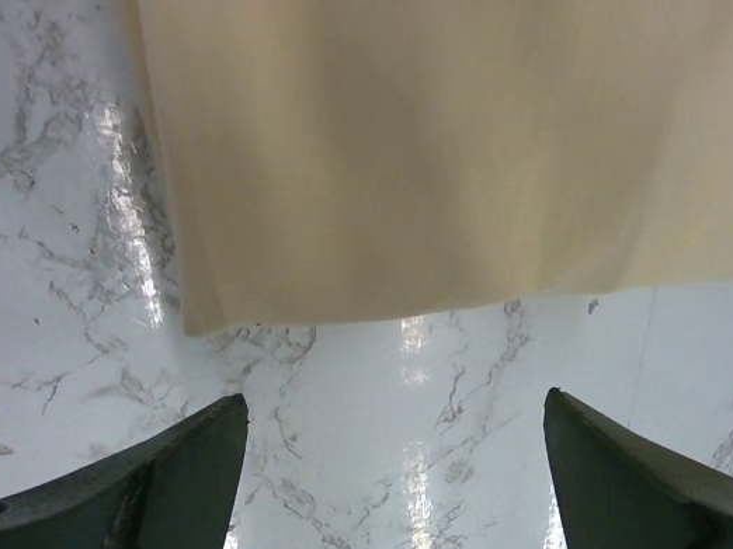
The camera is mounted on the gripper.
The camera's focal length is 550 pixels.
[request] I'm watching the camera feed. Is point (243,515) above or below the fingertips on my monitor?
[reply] below
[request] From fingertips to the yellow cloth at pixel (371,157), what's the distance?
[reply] 6.9 cm
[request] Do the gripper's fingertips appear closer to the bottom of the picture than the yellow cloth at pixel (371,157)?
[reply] yes
